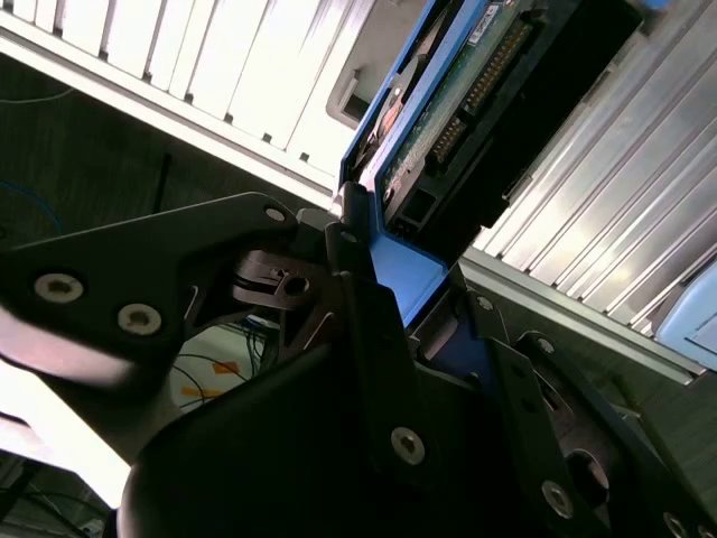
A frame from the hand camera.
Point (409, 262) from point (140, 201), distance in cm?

About 143.5 centimeters.

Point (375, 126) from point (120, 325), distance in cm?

About 18.6 centimeters.

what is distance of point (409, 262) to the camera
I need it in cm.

About 13.2 centimeters.

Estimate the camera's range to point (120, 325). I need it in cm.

About 6.7 centimeters.

